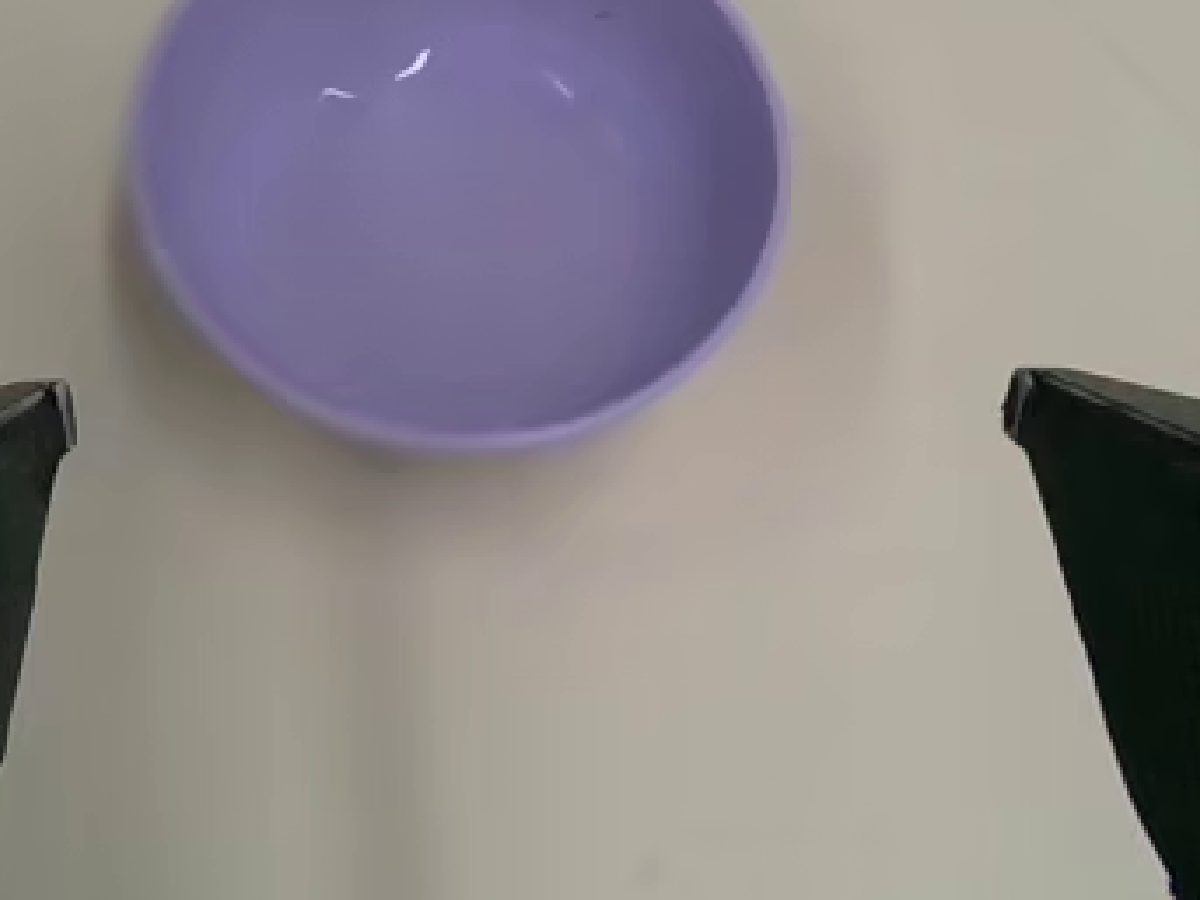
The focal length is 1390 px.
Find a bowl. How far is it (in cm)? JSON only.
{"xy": [453, 162], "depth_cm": 30.4}
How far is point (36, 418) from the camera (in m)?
0.10
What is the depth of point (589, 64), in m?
0.31
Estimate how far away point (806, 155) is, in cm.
33.1
